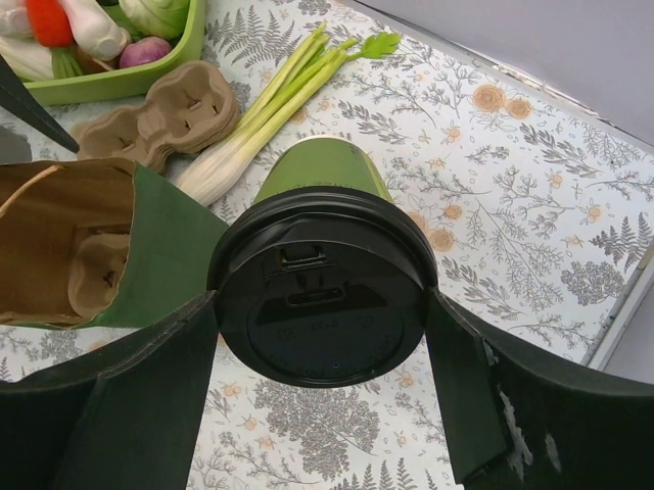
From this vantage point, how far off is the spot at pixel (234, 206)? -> Around 21.2 inches.
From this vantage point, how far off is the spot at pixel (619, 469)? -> Around 2.1 inches.
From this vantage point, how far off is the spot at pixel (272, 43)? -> Around 22.8 inches.
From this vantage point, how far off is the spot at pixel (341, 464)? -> Around 18.2 inches.
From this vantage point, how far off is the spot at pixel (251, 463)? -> Around 18.6 inches.
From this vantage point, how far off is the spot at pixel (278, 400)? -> Around 19.0 inches.
